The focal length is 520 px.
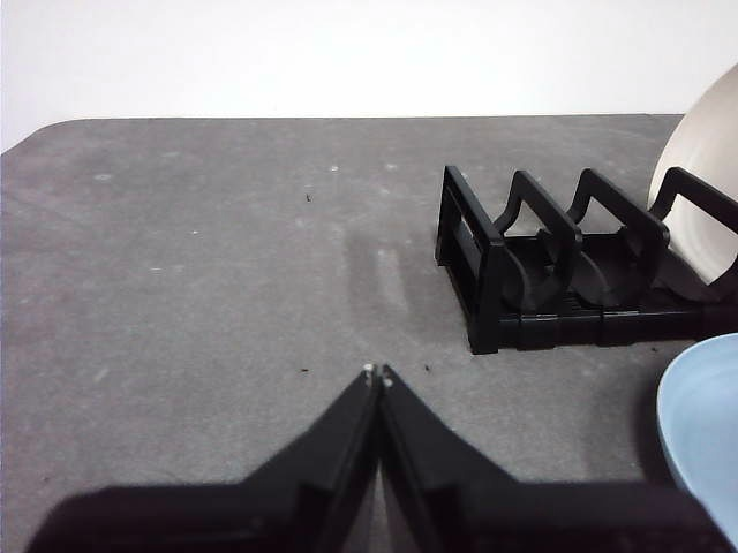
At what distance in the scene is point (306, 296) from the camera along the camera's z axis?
368 millimetres

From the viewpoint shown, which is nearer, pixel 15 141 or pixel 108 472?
pixel 108 472

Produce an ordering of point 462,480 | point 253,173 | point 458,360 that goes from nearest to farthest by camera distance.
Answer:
1. point 462,480
2. point 458,360
3. point 253,173

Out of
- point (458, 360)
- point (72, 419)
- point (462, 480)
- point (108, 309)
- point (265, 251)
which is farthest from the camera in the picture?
point (265, 251)

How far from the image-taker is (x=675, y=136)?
1.390 feet

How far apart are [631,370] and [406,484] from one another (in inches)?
10.73

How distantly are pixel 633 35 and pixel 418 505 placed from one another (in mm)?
839

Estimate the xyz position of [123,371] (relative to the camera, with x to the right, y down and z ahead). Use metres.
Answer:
(-0.144, 0.054, 0.299)

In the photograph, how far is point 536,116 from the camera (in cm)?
77.3

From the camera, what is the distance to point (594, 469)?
0.254 metres

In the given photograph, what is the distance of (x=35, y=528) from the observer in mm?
220

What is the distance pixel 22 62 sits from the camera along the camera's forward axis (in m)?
0.670

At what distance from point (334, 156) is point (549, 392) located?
40.5cm

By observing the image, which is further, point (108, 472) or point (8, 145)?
point (8, 145)

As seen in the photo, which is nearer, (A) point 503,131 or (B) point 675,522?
(B) point 675,522

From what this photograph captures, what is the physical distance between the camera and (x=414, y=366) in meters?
0.310

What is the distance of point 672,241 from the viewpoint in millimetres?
404

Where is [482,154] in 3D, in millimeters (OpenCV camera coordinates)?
(126, -148, 632)

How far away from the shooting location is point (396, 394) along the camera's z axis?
112mm

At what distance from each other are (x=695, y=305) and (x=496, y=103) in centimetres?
51.4

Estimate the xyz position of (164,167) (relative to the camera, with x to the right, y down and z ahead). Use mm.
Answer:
(-230, -118, 566)

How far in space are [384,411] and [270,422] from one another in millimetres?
181

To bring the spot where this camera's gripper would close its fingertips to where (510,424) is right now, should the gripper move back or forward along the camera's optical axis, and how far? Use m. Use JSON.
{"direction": "forward", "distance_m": 0.144}

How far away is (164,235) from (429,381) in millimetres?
266

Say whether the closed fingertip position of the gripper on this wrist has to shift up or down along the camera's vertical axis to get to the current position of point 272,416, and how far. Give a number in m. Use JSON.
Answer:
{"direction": "down", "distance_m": 0.046}

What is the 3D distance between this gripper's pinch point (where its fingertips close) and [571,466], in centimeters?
16.8

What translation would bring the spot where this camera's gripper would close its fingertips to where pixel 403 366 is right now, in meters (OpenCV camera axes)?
(0.015, 0.026, 0.177)
